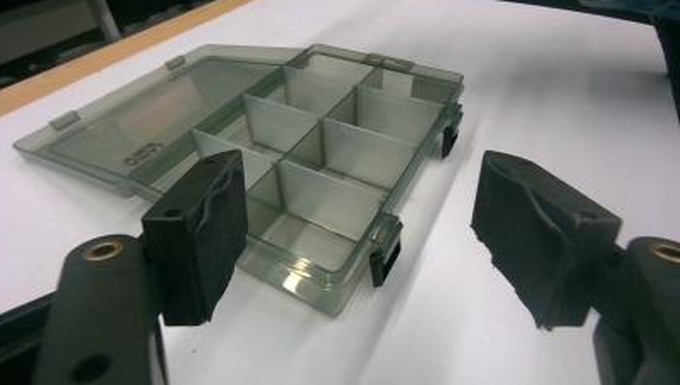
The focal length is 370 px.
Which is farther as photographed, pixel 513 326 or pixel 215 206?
pixel 513 326

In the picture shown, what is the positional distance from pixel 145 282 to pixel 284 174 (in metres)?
0.139

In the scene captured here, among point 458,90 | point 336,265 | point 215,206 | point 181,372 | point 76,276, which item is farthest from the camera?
point 458,90

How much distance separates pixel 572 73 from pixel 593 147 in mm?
129

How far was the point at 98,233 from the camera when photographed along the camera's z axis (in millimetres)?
213

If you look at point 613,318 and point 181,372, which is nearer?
point 613,318

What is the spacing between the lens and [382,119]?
264mm

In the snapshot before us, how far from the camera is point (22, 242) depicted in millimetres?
209

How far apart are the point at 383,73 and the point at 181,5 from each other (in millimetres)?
2102

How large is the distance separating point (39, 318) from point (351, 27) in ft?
1.506

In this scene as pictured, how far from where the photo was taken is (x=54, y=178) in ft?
0.816

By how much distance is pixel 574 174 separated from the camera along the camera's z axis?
25.2 centimetres

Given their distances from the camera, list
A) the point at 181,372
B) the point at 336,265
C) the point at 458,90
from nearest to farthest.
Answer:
the point at 181,372
the point at 336,265
the point at 458,90

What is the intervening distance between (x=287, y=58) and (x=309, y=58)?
8.7cm

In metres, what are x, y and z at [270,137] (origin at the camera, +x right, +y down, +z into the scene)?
(-0.050, -0.039, 0.261)

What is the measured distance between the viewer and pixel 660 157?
0.265 m

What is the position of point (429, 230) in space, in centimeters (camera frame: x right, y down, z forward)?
(5.3, 2.2, 21.7)

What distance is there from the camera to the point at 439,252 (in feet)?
0.674

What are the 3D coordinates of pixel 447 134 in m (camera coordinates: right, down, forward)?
(0.073, -0.040, 0.249)

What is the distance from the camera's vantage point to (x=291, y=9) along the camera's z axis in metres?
0.508

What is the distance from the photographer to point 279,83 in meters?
0.282

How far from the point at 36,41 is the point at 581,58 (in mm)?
1870
